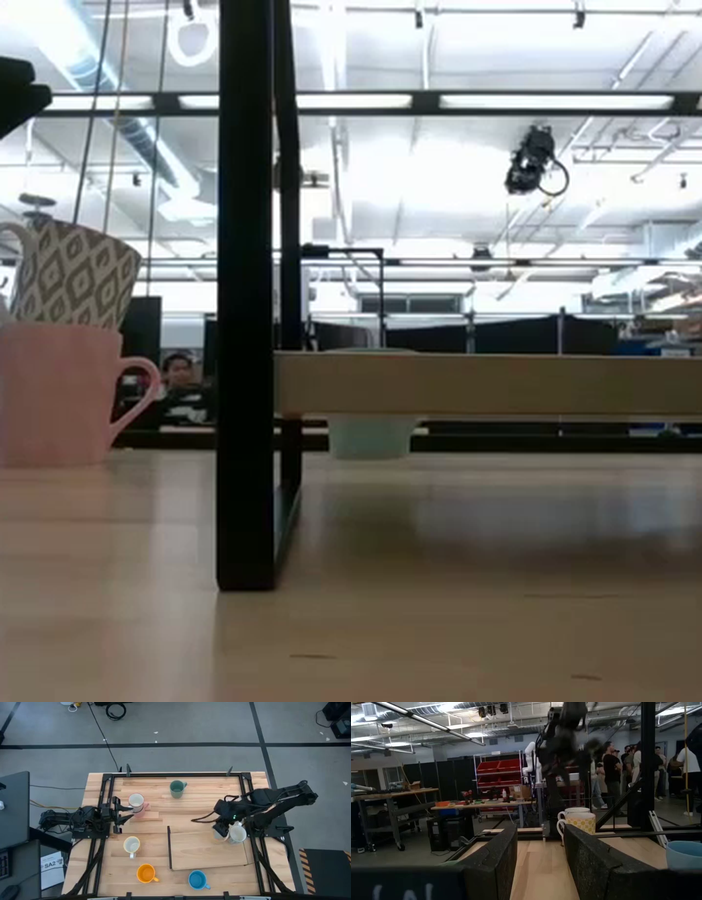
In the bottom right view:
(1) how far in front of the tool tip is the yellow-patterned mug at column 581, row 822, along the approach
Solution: Around 36.5 centimetres.
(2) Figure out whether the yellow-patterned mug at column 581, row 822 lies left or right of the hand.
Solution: Right.
